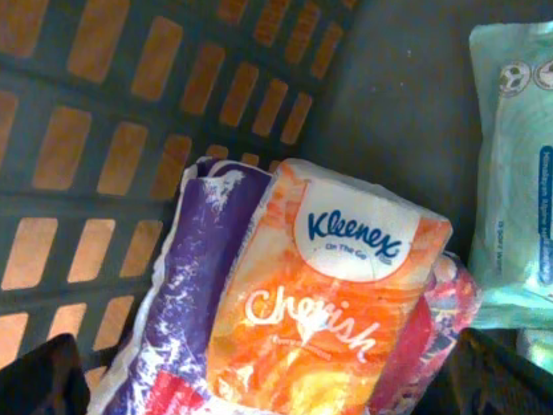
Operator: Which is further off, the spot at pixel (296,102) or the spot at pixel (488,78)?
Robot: the spot at pixel (296,102)
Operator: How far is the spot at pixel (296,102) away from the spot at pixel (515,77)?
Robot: about 9.3 centimetres
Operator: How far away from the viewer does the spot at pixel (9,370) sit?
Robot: about 7.5 centimetres
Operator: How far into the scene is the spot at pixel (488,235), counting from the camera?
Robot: about 17.5 centimetres
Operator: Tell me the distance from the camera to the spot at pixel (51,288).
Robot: about 14.9 centimetres
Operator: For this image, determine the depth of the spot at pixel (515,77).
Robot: about 16.2 centimetres
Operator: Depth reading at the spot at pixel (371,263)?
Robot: about 13.3 centimetres
